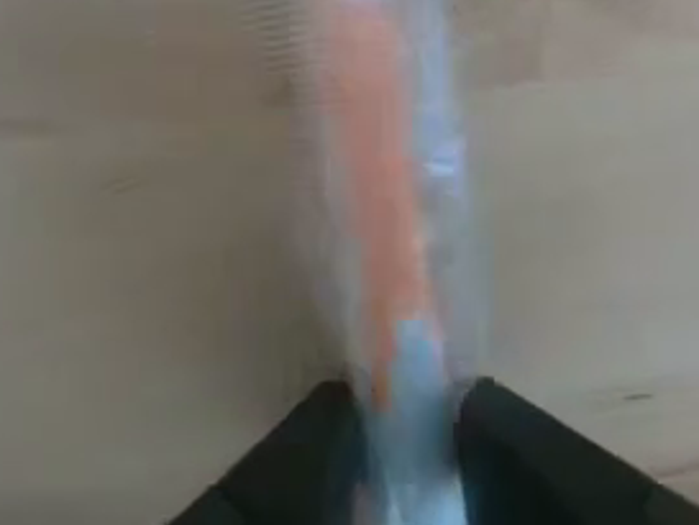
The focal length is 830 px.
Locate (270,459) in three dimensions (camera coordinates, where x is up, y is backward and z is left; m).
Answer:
(-0.019, -0.079, 0.008)

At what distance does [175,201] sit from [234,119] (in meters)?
0.012

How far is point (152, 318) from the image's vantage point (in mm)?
98

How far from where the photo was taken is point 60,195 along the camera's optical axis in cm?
9.2

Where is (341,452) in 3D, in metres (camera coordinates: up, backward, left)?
(-0.020, -0.086, 0.001)

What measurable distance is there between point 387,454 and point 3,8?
0.069 m

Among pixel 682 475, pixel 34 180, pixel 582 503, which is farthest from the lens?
pixel 682 475

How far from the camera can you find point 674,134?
0.355ft

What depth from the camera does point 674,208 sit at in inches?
4.36

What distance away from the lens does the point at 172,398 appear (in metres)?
0.101

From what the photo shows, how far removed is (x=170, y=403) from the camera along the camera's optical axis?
101 mm

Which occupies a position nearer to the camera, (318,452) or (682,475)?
(318,452)

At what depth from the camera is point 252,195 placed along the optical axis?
97mm

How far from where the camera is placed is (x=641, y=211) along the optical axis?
0.110 meters

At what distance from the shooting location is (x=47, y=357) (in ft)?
0.315

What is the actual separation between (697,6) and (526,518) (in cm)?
6.8

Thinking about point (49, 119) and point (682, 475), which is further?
point (682, 475)

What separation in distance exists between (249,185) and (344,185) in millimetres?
11

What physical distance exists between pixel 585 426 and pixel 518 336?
0.69 inches

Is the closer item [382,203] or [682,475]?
[382,203]

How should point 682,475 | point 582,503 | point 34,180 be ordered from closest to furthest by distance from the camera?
1. point 582,503
2. point 34,180
3. point 682,475

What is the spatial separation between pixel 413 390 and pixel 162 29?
5.3cm

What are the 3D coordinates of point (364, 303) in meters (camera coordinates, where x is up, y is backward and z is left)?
(-0.005, -0.104, -0.002)
